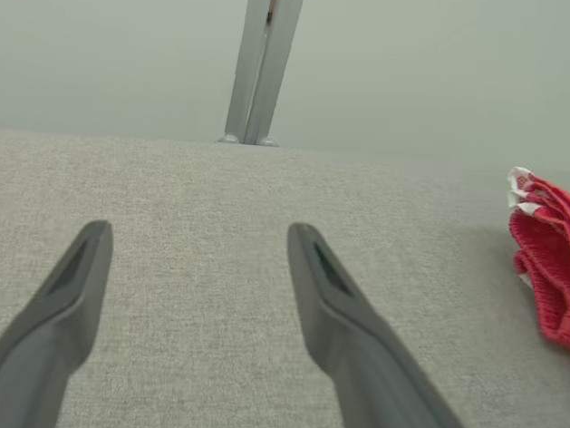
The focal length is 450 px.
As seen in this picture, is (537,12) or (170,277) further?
(537,12)

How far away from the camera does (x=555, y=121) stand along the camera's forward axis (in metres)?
0.88

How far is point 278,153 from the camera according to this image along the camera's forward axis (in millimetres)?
427

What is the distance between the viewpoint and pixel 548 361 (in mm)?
270

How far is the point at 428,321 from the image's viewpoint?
10.59 inches

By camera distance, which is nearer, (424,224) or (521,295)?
(521,295)

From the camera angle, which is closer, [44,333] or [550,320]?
[44,333]

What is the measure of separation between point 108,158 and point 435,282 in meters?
0.25

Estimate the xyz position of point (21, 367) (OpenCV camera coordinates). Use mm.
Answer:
(-40, 24, 60)

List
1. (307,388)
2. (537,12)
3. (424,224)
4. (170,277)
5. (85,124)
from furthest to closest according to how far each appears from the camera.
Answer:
(537,12) → (85,124) → (424,224) → (170,277) → (307,388)

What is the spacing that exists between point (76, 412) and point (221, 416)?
6.1 cm

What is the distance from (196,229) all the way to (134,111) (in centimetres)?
44.8

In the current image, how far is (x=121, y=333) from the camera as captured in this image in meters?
0.20

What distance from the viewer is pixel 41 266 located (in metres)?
0.22

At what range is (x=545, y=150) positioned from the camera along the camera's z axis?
0.92 meters

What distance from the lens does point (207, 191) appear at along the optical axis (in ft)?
1.06

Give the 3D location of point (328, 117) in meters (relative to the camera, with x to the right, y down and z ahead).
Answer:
(0.068, -0.159, 0.759)

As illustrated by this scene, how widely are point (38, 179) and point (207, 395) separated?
20.0 centimetres

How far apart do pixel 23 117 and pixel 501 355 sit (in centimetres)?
65.7

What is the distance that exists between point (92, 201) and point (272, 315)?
14.2 centimetres

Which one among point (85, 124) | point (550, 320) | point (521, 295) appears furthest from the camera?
point (85, 124)

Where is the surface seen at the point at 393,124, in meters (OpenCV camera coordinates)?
(0.177, -0.150, 0.797)

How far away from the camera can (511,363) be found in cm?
26.0
